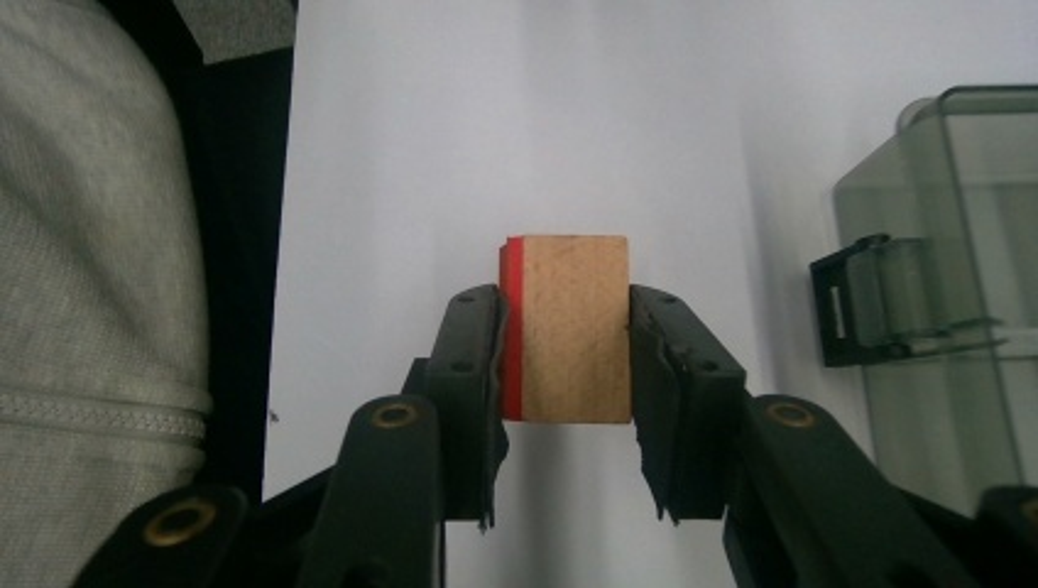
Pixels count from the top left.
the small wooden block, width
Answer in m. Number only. 0.019
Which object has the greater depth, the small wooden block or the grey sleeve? grey sleeve
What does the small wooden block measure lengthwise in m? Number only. 0.030
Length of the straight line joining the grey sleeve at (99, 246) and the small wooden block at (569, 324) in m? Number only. 0.186
